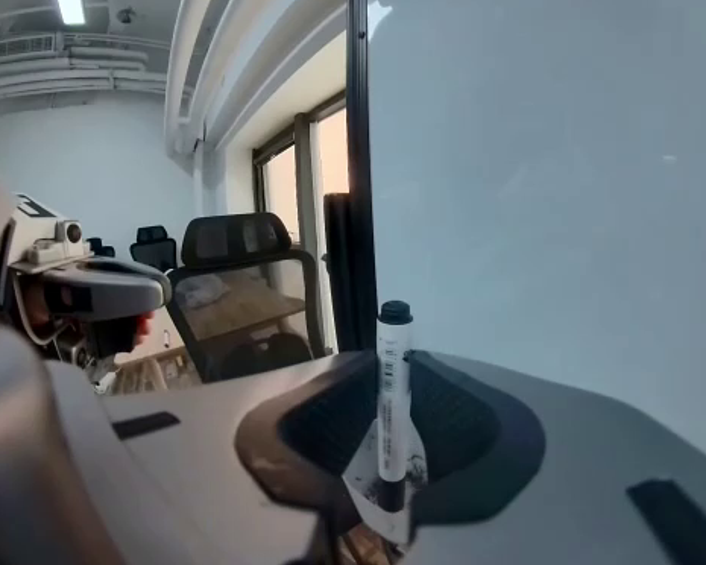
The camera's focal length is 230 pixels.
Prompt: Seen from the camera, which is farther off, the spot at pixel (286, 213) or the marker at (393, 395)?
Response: the spot at pixel (286, 213)

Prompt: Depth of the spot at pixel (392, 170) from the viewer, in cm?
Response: 12.1 centimetres

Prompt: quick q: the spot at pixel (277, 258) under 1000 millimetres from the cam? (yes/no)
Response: yes

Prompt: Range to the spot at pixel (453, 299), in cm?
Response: 11.4 centimetres

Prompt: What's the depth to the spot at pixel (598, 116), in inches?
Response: 1.6 inches

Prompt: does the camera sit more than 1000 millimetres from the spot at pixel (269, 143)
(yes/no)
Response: yes

